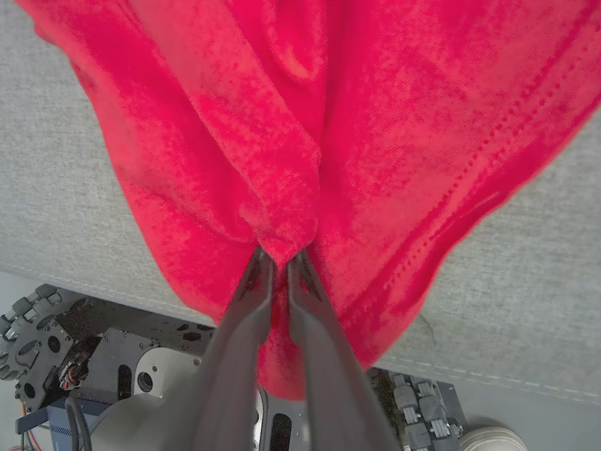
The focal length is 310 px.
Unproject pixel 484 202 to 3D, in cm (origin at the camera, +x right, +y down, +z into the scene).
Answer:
(5.2, -0.6, 9.2)

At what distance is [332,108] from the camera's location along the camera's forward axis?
0.090 metres

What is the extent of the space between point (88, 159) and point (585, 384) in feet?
0.664

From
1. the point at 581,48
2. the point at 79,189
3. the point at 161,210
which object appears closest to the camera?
the point at 581,48

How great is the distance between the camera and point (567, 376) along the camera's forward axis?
0.343ft

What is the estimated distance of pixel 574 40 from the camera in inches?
3.07

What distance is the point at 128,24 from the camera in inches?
3.60

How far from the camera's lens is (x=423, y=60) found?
0.270 feet

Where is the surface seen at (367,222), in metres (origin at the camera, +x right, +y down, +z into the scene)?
(0.020, -0.001, 0.096)

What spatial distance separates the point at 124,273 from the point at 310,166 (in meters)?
0.104

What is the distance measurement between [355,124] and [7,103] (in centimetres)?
16.4

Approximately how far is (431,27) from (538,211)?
6.1cm

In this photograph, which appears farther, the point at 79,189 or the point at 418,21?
the point at 79,189

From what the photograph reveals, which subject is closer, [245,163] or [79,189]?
[245,163]

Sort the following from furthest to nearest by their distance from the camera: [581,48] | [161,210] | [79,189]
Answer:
[79,189] → [161,210] → [581,48]

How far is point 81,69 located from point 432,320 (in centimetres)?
15.3

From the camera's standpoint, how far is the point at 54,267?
0.146 meters

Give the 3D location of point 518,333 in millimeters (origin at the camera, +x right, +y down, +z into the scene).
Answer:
(70, 35, 105)

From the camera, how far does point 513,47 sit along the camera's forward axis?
8.1 centimetres

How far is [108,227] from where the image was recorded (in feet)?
0.427

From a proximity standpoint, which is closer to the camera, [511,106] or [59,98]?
[511,106]

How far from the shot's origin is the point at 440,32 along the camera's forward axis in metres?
0.080

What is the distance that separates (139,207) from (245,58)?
0.065 meters
